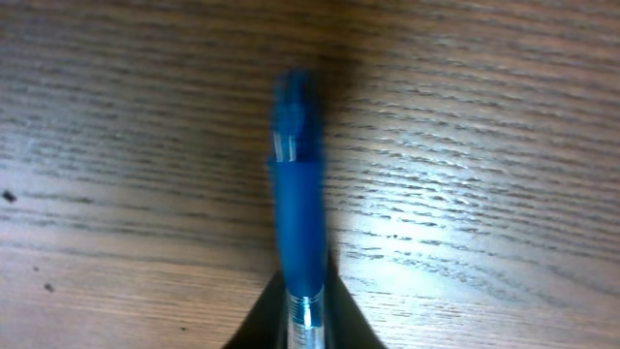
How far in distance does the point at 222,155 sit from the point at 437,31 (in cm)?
5.3

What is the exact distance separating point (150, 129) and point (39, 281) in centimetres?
7.4

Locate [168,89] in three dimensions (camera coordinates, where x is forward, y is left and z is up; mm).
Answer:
(68, 30, 18)

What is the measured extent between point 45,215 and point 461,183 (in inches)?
4.43

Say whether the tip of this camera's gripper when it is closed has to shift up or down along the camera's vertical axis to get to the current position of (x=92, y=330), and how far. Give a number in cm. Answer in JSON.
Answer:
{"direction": "down", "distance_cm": 2.3}

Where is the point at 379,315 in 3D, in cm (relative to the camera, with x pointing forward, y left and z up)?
(10.4, -2.4, -4.7)

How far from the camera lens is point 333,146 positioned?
0.241ft

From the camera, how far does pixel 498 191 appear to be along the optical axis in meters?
0.079

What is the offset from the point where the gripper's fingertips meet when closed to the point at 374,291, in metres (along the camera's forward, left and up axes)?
(0.004, -0.021, -0.002)

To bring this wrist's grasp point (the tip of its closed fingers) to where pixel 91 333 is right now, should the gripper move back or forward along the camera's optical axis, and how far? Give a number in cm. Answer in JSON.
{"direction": "forward", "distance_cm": 2.0}

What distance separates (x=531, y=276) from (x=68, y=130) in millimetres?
132

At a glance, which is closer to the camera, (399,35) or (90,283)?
(399,35)

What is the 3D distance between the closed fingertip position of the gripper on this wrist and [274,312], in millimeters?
28

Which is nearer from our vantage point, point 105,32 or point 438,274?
point 105,32

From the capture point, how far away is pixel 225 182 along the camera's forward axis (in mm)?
80

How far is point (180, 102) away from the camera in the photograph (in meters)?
0.069

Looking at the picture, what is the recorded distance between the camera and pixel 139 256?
94 millimetres

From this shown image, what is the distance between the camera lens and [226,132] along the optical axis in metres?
0.073

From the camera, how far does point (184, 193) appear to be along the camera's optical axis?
0.082m

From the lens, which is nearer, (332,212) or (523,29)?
(523,29)

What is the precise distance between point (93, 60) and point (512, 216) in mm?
106

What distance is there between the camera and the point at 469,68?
0.064 m

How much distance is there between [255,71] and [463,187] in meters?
0.057

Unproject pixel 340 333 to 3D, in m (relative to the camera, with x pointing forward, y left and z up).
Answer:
(0.060, -0.006, -0.031)

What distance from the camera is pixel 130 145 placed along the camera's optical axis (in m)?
0.075
